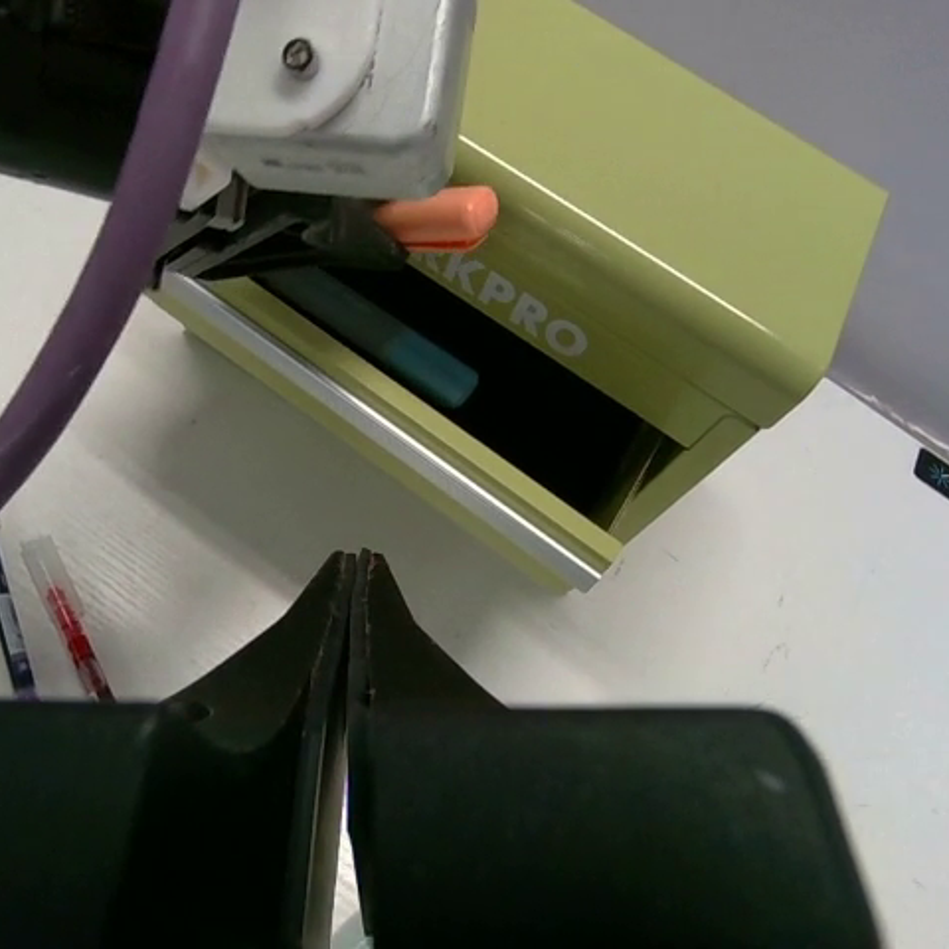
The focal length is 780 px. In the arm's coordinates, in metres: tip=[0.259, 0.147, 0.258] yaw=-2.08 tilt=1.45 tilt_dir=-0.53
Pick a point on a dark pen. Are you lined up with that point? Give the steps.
Dark pen: at (4, 603)
Going straight down, the gripper lands at: (251, 796)
Offset right in the image ≈ -0.124 m
Offset up in the image ≈ 0.077 m
Image right, in the arm's axes = (cos(yaw), sin(yaw)) = (cos(-2.08), sin(-2.08)) = (-0.487, -0.873)
Image up, in the arm's axes = (-sin(yaw), cos(yaw)) = (0.873, -0.487)
Move = offset right · image right + offset up · image up = -0.124 · (-0.487, -0.873) + 0.077 · (0.873, -0.487) = (0.128, 0.071) m
New position = tip + move = (0.259, 0.147) + (0.128, 0.071) = (0.387, 0.218) m
Distance to move = √(0.128² + 0.071²) = 0.146 m
Lined up (within 0.02 m)? 0.146 ≥ 0.02, so no
